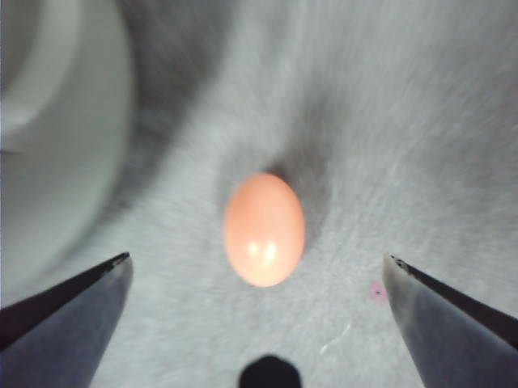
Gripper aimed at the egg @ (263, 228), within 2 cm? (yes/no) Yes
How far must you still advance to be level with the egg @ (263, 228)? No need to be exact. 5 cm
